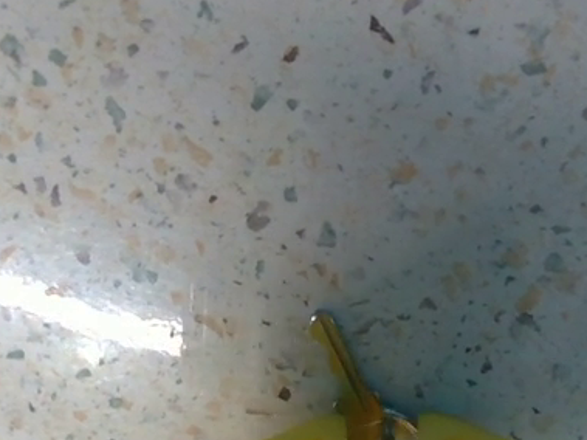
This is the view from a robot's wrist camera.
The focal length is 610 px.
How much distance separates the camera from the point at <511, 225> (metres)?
0.083 m
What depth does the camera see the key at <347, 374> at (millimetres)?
91 mm
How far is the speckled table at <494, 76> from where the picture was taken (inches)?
3.1 in
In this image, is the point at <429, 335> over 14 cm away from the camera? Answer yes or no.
No
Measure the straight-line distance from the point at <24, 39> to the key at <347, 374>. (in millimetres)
64 mm
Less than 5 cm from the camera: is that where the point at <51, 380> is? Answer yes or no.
No
